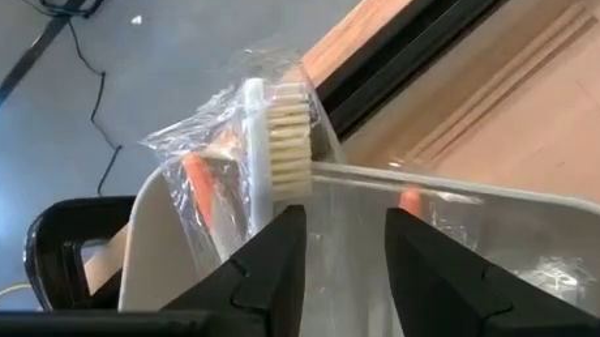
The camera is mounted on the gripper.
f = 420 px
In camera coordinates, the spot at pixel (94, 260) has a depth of 0.228 m.
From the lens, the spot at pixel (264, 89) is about 0.117 m away.
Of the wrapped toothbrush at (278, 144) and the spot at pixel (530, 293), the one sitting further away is the wrapped toothbrush at (278, 144).
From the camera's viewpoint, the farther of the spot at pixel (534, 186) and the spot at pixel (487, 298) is the spot at pixel (534, 186).
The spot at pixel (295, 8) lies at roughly 1.154 m from the camera.
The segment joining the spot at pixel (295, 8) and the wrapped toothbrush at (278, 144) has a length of 1.126 m.
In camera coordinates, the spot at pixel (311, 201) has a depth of 0.120 m.
